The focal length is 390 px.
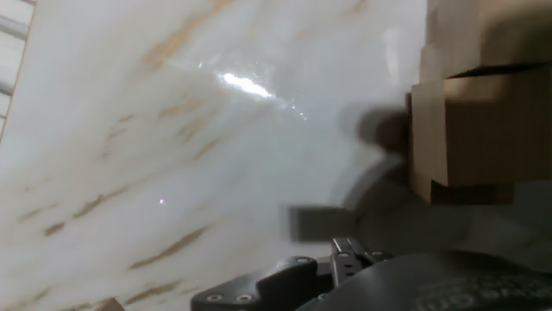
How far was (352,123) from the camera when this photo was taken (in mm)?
282

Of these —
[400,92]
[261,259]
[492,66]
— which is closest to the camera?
[492,66]

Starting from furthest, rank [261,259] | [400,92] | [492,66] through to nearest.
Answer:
[261,259]
[400,92]
[492,66]

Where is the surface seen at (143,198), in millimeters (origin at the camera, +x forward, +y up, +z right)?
(299, -31, -106)

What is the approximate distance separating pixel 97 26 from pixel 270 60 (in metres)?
0.13

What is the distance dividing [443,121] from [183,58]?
184mm

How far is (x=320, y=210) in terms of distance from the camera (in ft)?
0.96

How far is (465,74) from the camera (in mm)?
200

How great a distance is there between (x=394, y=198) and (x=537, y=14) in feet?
0.50

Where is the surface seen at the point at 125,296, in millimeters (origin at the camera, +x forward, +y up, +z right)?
(313, -111, -125)

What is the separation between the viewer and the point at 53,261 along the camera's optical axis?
312mm

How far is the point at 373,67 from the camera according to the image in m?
0.28

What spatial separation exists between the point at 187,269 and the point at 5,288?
154mm

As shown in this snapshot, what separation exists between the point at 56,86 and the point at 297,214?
0.666ft

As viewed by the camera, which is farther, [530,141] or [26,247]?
[26,247]

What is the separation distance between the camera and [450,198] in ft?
0.77

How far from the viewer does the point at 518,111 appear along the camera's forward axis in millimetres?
180

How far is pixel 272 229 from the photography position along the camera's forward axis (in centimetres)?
29.8

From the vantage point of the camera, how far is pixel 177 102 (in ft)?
0.94

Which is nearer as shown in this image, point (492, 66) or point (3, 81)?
point (492, 66)

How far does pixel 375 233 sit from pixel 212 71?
0.558ft

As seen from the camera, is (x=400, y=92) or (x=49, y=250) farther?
(x=49, y=250)

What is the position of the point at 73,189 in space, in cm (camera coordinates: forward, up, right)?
(30.2, -2.5, -16.0)
